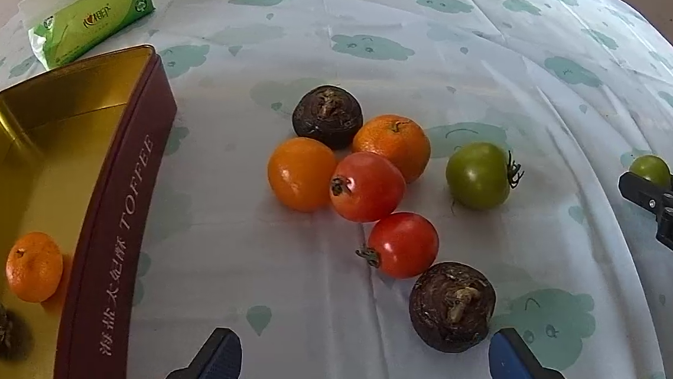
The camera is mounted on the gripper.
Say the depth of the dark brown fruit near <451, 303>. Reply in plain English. Judging by eye, the dark brown fruit near <451, 303> is 14.5 centimetres from the camera.
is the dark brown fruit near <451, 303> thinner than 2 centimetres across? nope
